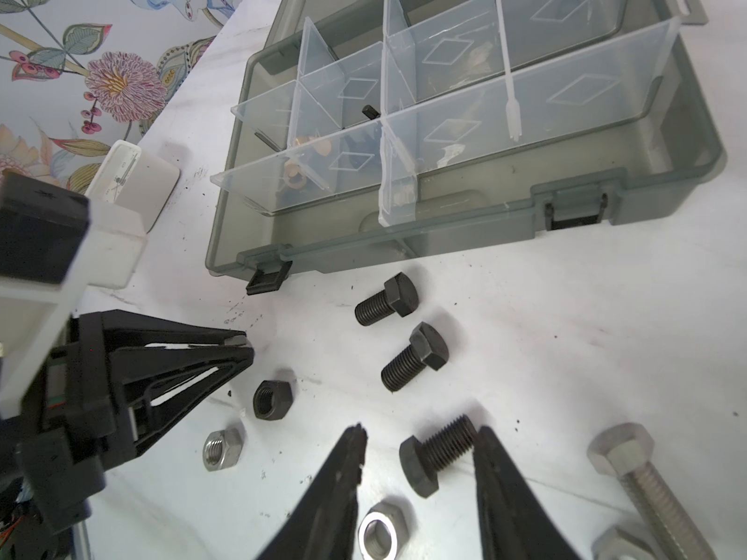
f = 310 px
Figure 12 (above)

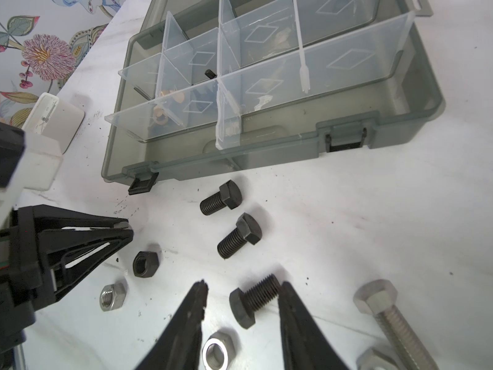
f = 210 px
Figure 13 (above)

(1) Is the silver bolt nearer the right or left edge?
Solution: right
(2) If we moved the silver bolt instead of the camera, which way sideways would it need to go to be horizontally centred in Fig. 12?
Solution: left
